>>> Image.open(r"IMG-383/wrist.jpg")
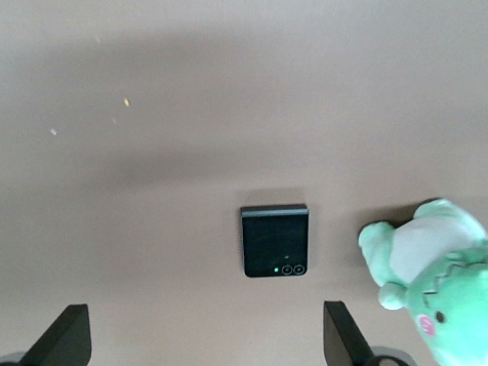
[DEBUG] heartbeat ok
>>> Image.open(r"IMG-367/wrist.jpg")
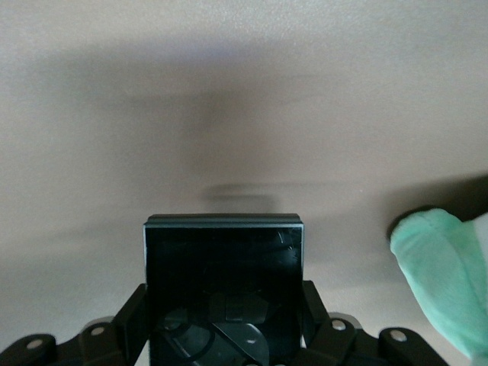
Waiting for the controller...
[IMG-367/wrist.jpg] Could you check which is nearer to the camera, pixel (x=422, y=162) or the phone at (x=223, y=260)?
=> Between pixel (x=422, y=162) and the phone at (x=223, y=260), the one closer to the camera is the phone at (x=223, y=260).
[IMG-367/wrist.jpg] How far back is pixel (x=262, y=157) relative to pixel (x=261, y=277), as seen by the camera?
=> The distance from the camera to pixel (x=262, y=157) minus the distance to pixel (x=261, y=277) comes out to 0.023 m.
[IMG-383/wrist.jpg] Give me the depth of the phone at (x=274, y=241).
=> The distance between the lens and the phone at (x=274, y=241) is 0.430 m.
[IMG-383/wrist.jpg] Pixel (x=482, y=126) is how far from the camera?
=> Pixel (x=482, y=126) has a depth from the camera of 0.393 m.
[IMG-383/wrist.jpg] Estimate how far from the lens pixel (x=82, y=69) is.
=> Pixel (x=82, y=69) lies at roughly 0.365 m from the camera.
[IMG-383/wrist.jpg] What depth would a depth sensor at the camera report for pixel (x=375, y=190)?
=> The depth of pixel (x=375, y=190) is 0.420 m.
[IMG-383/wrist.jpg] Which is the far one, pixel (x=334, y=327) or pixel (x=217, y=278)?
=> Between pixel (x=217, y=278) and pixel (x=334, y=327), the one that lies farther from the camera is pixel (x=217, y=278).
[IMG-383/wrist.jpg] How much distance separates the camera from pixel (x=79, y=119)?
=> Measured from the camera, pixel (x=79, y=119) is 0.385 m away.
